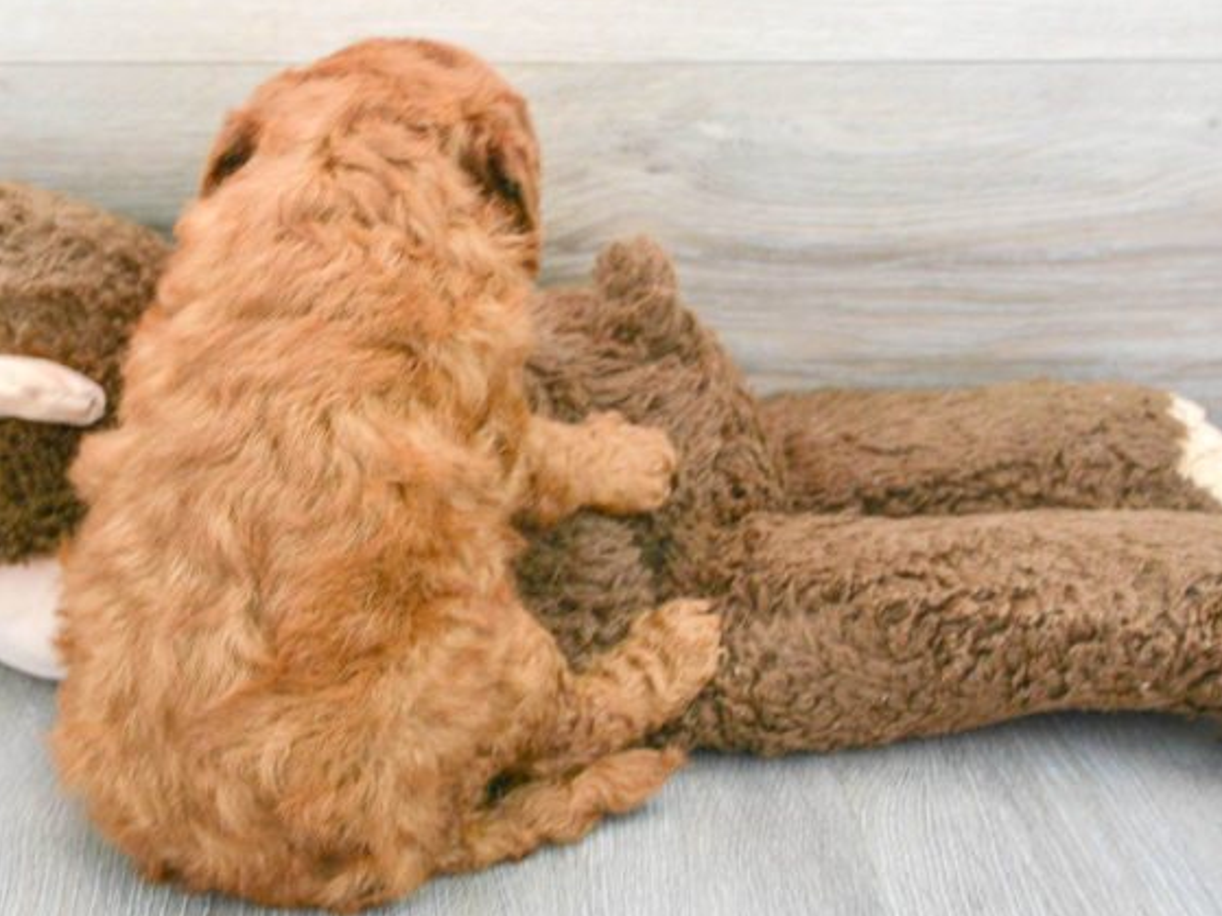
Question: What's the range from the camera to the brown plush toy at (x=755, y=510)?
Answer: 720 millimetres

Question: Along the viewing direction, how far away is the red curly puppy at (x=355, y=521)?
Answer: 570 millimetres

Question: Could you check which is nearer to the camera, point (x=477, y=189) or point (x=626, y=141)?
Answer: point (x=477, y=189)

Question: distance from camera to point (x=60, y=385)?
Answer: 659 millimetres

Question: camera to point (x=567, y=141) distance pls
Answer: 754 millimetres

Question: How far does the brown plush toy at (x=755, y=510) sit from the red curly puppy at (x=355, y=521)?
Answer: 215 millimetres

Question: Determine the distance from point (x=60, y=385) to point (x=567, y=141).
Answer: 236 millimetres

